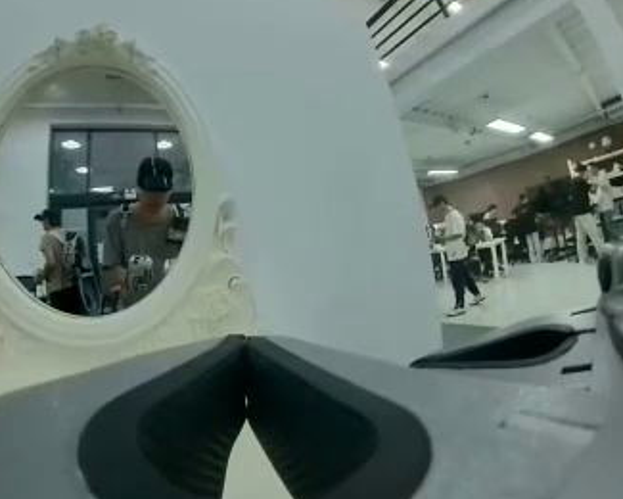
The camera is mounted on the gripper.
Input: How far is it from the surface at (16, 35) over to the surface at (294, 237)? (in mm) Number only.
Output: 852
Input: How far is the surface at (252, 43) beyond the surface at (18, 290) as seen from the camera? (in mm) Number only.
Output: 323
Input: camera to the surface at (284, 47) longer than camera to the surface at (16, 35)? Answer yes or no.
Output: Yes
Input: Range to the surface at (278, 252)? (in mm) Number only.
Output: 694
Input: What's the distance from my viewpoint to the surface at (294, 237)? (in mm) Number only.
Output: 725
